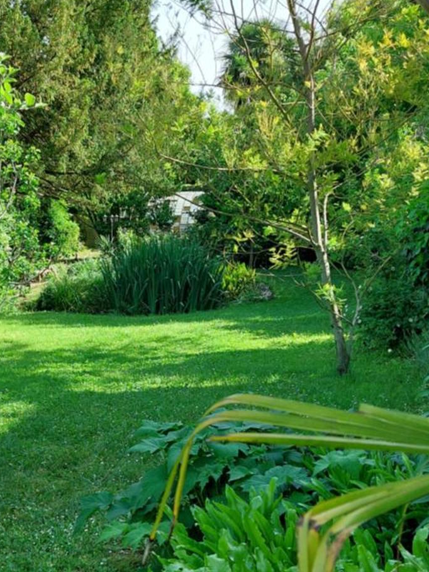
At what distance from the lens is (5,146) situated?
9.74m

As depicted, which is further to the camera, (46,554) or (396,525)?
(46,554)

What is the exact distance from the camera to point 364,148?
21.0 ft

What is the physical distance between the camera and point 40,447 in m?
5.08

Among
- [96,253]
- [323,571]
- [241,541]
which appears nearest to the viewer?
[323,571]

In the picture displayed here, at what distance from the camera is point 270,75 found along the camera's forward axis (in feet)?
21.0

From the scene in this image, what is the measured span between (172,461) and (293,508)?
515mm

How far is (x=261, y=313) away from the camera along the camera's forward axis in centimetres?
1136

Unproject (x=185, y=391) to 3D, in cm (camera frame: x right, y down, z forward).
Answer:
(-25, 90, 639)

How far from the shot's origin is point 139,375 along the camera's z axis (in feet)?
23.6

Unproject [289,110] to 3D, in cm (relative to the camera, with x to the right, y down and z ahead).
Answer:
(61, -146, 645)

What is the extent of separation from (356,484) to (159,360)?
539cm

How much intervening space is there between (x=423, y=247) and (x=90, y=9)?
17505 mm

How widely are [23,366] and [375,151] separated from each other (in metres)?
4.01

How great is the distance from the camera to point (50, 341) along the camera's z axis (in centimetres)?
923

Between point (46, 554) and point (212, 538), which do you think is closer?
point (212, 538)

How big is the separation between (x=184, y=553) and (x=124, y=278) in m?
10.0

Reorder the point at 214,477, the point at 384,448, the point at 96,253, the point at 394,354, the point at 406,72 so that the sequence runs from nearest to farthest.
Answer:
the point at 384,448 → the point at 214,477 → the point at 406,72 → the point at 394,354 → the point at 96,253

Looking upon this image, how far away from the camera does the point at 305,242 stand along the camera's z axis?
701 centimetres

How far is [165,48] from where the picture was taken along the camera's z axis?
23.0 ft

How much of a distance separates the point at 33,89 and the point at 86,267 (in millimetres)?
8046

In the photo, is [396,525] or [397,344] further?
[397,344]

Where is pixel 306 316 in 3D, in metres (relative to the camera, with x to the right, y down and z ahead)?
(1.25, 0.44, 10.75)
